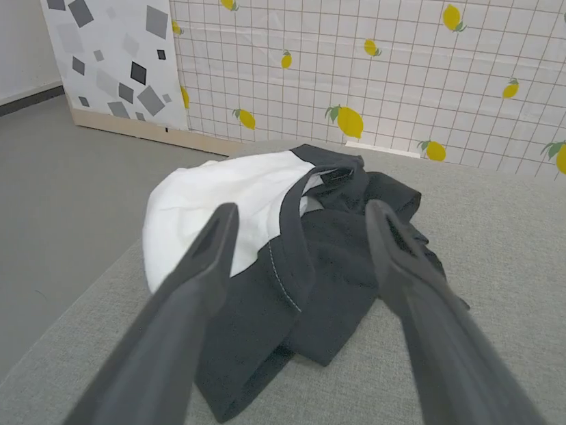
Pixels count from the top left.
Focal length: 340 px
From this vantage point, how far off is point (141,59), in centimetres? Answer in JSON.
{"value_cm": 109.3}
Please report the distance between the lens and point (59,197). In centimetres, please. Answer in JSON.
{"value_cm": 102.9}
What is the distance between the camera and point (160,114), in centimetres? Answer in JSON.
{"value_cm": 120.3}
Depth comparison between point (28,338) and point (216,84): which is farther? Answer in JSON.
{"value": "point (216,84)"}
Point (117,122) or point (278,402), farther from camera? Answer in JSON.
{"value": "point (117,122)"}
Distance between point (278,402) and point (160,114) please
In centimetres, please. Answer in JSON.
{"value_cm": 118.5}
